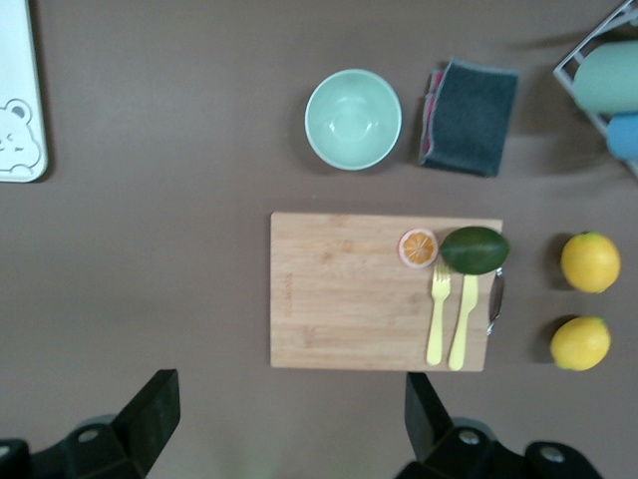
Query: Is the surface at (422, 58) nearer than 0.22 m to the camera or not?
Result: no
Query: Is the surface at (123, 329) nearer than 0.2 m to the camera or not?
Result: no
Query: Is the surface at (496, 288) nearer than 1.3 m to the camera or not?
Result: yes
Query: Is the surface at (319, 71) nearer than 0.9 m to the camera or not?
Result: yes
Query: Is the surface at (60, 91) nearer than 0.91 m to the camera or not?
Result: yes
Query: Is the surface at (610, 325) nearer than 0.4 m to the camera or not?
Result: no
